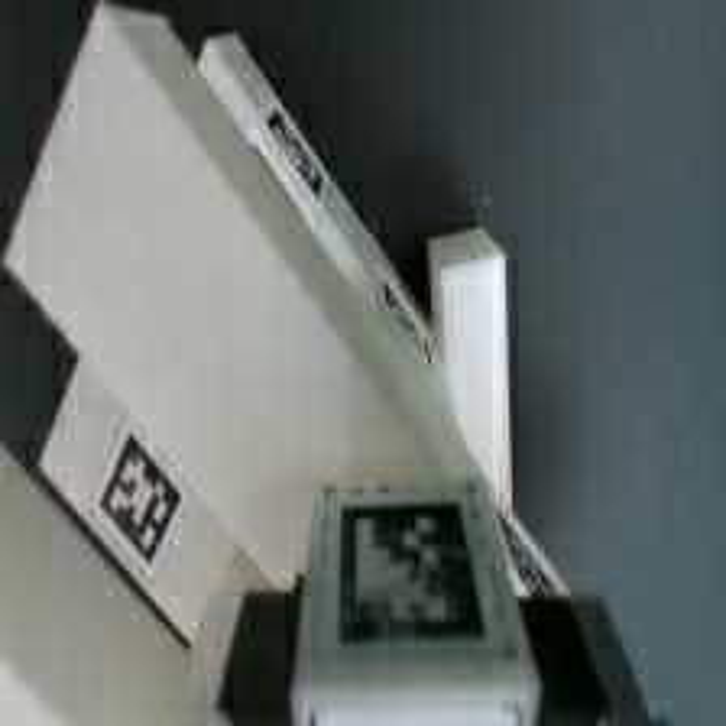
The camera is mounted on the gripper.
If you measured from the camera, would the surface at (192, 98) or the surface at (636, 455) be closer? -> surface at (192, 98)
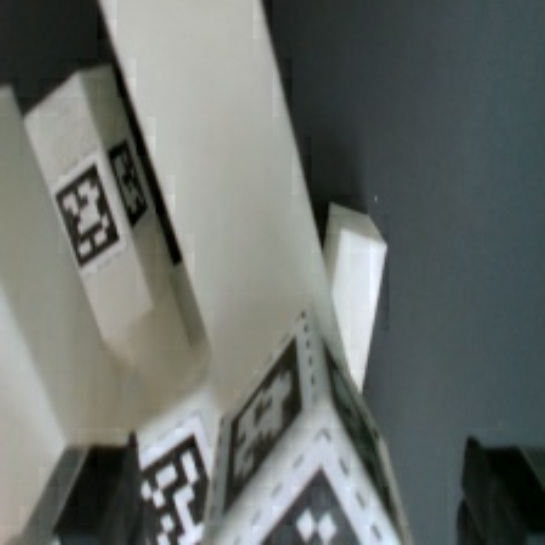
If you measured from the camera, would the surface at (96, 135) or the surface at (69, 327) be closer? -> surface at (69, 327)
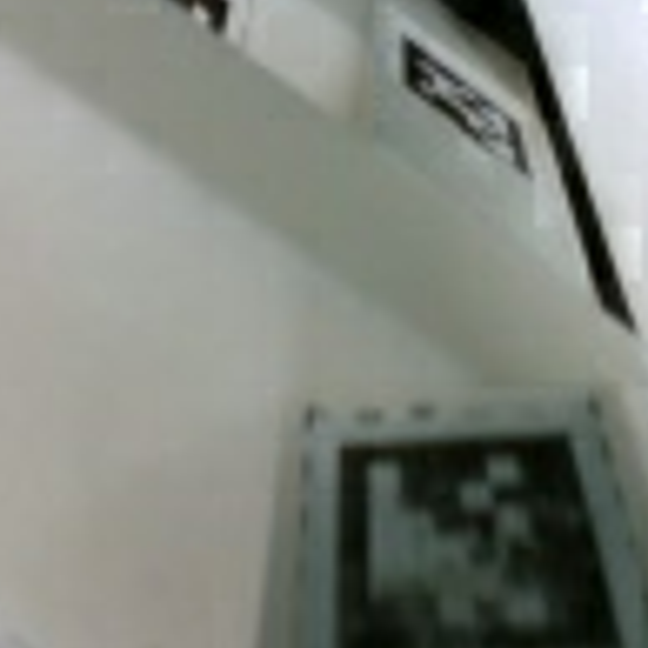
If you measured from the camera, would the surface at (497, 23) or the surface at (377, 83) be closer? -> surface at (377, 83)
